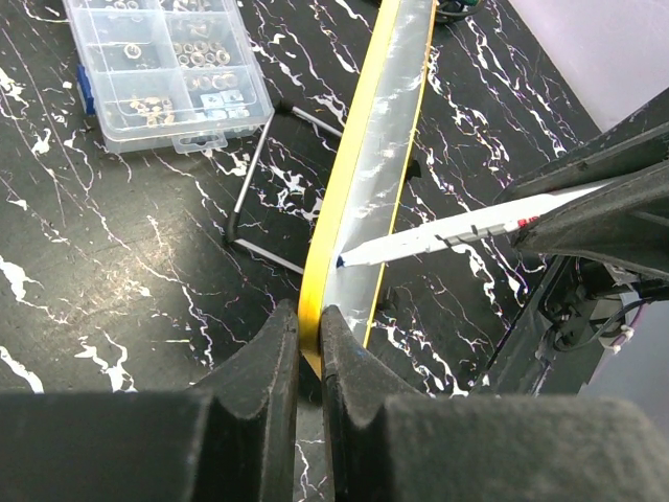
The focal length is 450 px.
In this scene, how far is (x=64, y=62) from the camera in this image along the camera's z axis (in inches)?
13.52

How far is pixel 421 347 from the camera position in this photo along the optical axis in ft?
1.462

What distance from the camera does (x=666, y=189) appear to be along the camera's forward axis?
14.1 cm

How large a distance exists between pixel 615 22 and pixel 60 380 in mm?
790

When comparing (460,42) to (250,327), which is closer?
(250,327)

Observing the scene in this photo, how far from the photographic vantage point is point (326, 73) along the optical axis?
1.544 ft

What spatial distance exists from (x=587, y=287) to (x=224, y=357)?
0.459m

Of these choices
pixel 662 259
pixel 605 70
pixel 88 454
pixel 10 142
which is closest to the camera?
pixel 88 454

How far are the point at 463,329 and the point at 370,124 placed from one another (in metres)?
0.362

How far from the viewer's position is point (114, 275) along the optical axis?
1.067ft

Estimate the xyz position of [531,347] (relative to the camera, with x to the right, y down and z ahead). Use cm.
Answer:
(22.5, 11.1, 52.4)

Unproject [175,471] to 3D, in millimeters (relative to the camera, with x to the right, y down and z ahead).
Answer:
(-13, 18, 36)

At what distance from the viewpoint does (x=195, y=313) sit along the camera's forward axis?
13.70 inches

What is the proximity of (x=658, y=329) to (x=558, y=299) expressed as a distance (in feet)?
0.734

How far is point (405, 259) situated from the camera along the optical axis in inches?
18.16

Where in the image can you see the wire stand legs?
(252, 168)

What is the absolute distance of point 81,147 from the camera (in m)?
0.335

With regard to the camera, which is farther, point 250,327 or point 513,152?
point 513,152

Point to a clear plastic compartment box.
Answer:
[163, 68]
